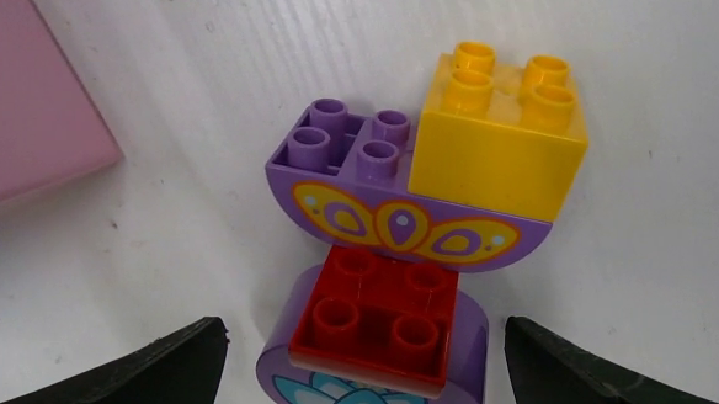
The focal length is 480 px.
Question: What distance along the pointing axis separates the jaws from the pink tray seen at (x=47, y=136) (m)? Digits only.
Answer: 0.025

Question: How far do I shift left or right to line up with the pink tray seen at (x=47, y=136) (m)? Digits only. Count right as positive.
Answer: -0.081

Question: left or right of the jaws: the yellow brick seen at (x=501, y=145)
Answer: right

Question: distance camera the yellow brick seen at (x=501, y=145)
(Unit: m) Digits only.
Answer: 0.091

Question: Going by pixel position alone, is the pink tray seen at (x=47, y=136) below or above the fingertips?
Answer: above

